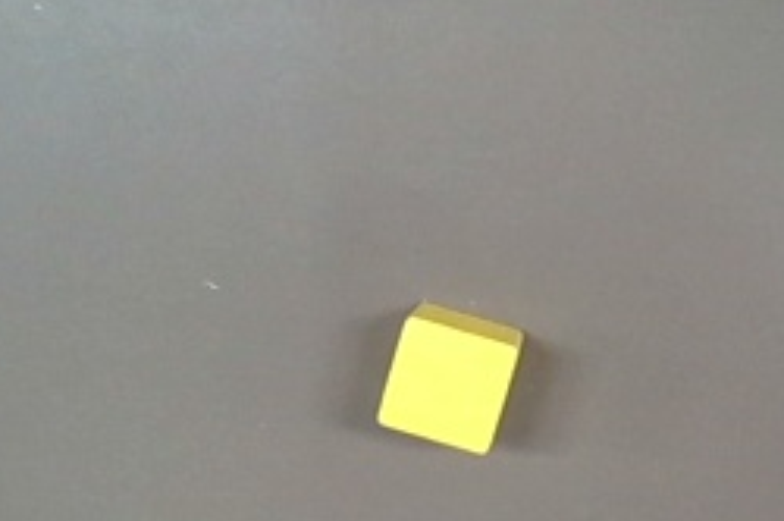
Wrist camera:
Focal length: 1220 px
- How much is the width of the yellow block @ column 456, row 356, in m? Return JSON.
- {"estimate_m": 0.050}
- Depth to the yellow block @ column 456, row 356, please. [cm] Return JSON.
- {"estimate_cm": 51.3}
